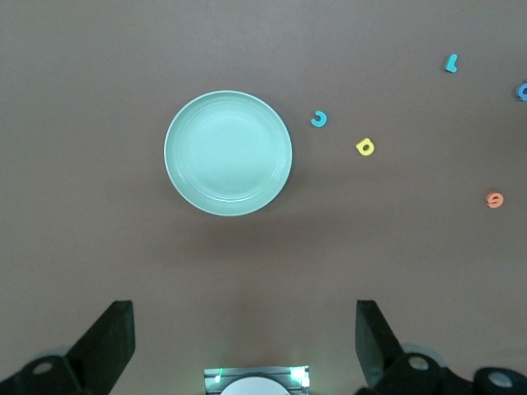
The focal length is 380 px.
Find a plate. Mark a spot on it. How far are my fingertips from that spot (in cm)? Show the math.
Where the fingertips would meet: pixel (246, 308), depth ≈ 16.4 cm
Plate: pixel (226, 148), depth ≈ 59.9 cm
Forward = object depth - fingertip depth = 59.9 - 16.4 = 43.5 cm
Right of the fingertips ≈ -5.8 cm
Down from the fingertips ≈ -9.1 cm
Total distance = √(forward² + right² + down²) = √(43.5² + (-5.8)² + (-9.1)²) = 44.8 cm
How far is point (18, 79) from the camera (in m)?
0.577
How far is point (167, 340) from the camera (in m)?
0.682
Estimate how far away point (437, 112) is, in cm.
59.7
